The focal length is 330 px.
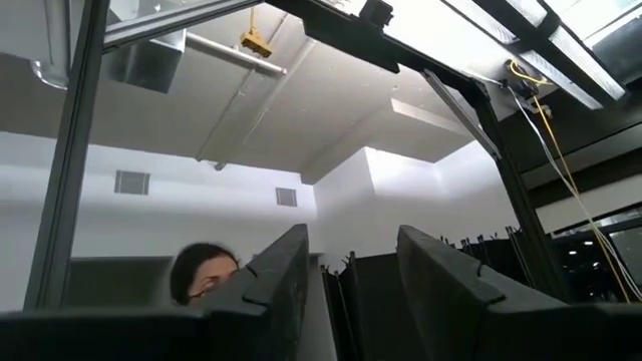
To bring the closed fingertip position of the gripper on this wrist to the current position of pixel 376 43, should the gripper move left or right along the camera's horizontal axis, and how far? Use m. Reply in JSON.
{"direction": "right", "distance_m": 0.093}

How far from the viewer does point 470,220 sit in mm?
3268

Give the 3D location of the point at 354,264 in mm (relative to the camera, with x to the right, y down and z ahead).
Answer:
(210, 644, 2494)

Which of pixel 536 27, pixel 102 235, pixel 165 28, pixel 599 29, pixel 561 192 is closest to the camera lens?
pixel 165 28

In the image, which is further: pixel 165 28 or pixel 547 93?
pixel 547 93

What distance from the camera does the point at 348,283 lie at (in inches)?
104.58

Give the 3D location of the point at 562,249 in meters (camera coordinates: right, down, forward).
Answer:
(2.324, 0.682, 3.178)

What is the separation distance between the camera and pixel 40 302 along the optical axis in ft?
0.740

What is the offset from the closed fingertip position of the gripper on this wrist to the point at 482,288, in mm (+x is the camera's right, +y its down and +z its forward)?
(20, 3, -46)

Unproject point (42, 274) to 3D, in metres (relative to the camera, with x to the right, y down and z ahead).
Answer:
(-0.206, 0.068, 0.232)

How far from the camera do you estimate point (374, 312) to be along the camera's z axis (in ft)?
7.775

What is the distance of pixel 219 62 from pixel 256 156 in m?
1.394

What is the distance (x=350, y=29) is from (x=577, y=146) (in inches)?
134.45

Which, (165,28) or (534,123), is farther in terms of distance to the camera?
(534,123)

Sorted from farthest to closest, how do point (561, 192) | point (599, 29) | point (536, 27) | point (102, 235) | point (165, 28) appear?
point (561, 192) → point (102, 235) → point (599, 29) → point (536, 27) → point (165, 28)

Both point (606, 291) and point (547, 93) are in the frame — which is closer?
point (606, 291)

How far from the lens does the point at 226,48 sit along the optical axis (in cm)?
227.4

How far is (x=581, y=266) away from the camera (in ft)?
9.948

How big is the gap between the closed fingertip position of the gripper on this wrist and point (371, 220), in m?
3.216

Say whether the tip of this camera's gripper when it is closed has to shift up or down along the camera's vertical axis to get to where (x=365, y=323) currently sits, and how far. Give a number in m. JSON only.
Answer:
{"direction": "down", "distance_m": 1.013}

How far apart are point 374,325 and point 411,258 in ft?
8.157

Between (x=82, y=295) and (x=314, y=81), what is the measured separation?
2689 millimetres

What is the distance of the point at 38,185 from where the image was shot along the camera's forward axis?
2.640 metres

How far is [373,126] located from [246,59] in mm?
1412

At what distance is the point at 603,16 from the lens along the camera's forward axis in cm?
222.3

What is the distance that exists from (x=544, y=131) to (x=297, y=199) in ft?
9.154

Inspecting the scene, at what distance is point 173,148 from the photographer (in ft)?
10.730
